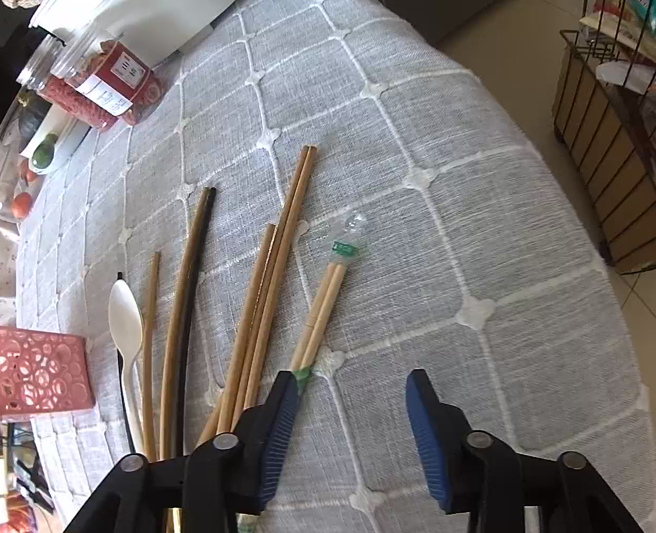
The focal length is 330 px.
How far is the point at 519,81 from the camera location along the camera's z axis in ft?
1.476

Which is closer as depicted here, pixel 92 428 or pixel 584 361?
pixel 584 361

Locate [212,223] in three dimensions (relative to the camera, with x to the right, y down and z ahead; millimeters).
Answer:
(-73, -28, 197)

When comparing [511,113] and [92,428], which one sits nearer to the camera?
[92,428]

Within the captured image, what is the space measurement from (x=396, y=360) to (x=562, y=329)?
0.252ft

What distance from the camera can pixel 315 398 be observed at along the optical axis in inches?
5.76

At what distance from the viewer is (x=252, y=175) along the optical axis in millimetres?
194

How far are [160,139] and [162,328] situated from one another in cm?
16.3

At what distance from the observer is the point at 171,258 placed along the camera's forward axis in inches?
8.04

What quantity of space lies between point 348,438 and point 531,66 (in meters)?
0.674

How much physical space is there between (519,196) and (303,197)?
0.360 ft

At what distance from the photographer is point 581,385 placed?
0.102 meters

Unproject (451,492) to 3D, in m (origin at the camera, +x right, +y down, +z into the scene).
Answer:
(0.028, 0.052, 0.058)

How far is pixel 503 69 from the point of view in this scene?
46.4 centimetres

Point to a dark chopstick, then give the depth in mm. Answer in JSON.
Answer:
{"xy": [187, 316], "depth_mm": 182}

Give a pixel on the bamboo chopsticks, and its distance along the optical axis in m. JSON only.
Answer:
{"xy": [272, 284], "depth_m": 0.164}

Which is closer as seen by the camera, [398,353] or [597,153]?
[398,353]

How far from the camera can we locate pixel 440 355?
131 millimetres

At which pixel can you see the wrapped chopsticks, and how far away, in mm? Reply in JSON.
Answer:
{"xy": [320, 316], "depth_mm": 152}

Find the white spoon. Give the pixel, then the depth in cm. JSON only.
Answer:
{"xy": [124, 310], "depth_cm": 19.5}

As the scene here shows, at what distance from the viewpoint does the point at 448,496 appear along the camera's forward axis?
0.058 m
